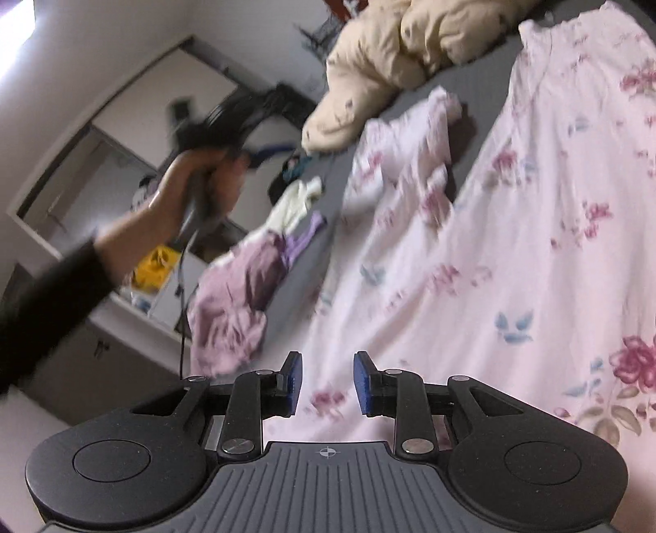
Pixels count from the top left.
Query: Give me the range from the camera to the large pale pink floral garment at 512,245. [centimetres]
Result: Around 17.2 centimetres.
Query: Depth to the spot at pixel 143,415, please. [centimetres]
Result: Close to 6.1 centimetres.
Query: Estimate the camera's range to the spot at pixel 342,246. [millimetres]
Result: It's 375 millimetres away.
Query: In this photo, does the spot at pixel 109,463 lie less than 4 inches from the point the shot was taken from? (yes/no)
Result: Yes.
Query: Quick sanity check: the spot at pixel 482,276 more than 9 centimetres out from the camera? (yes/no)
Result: Yes.
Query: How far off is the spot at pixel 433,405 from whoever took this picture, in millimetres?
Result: I'd estimate 82 millimetres.
